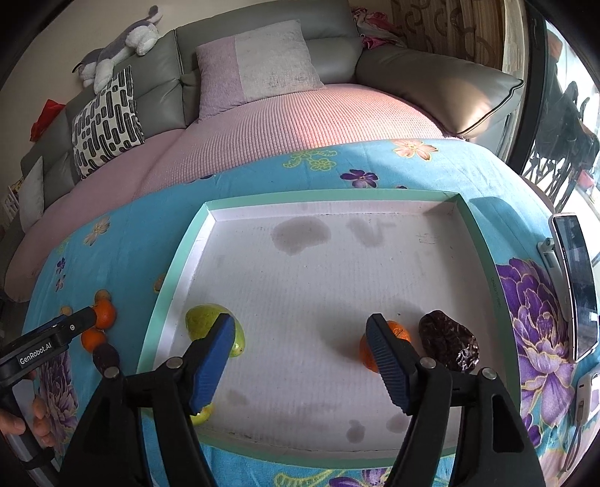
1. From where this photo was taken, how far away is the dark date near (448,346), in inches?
4.7 in
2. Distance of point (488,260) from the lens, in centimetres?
15.2 cm
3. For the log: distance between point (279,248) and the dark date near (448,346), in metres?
0.173 m
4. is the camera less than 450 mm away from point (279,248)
yep
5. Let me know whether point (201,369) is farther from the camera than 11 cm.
nope
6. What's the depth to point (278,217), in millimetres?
254 mm
